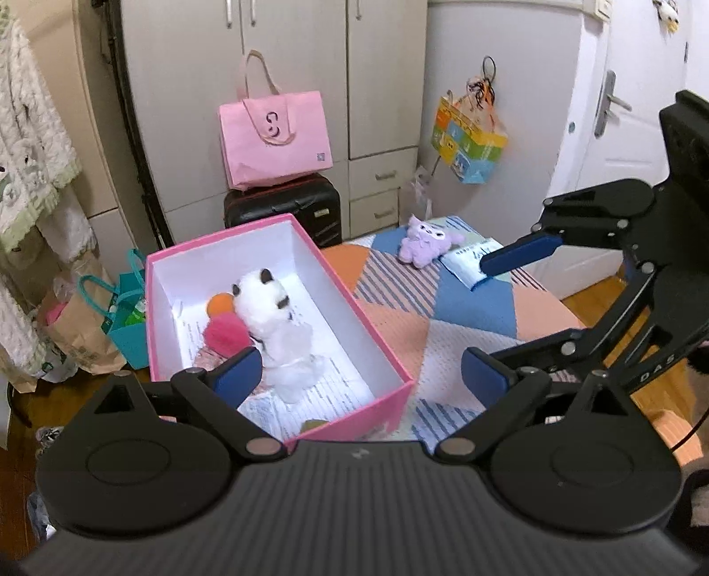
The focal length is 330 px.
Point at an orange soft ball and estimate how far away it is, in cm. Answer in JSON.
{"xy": [222, 302], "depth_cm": 39.6}
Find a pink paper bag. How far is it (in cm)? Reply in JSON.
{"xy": [274, 138], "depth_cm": 88.5}
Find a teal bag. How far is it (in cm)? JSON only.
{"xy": [129, 336], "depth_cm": 77.1}
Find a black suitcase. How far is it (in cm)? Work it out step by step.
Position in the image: (311, 199)
Edge pixels: (224, 217), (339, 209)
Apparent size = √((339 − 224)² + (217 − 209)²) = 115 px
Actual size ≈ 35.3 cm
Depth = focal length × actual size ÷ apparent size = 330 × 35.3 ÷ 115 = 101.3 cm
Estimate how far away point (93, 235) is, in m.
0.901
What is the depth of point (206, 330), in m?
0.340
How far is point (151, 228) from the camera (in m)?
1.154
